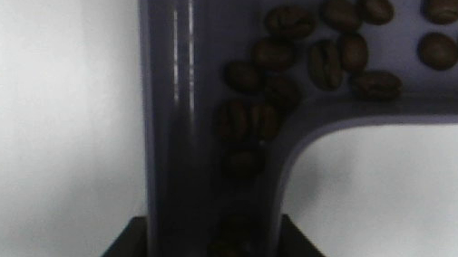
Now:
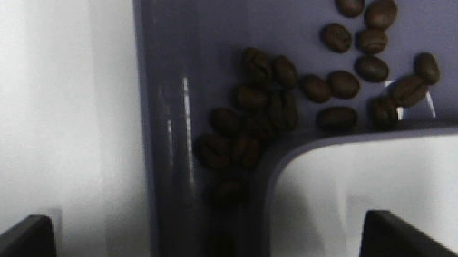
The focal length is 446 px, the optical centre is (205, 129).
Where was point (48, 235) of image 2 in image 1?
on the gripper
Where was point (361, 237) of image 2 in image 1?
on the gripper
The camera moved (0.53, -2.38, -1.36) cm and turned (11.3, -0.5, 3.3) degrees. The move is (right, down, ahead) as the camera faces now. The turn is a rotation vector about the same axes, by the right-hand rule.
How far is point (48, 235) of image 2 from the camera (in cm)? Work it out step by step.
In image 1: it moves with the camera, so can't triangulate
Depth by eye ≈ 10.7 cm
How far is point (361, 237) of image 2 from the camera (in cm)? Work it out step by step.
In image 1: it moves with the camera, so can't triangulate
Depth by eye ≈ 10.7 cm
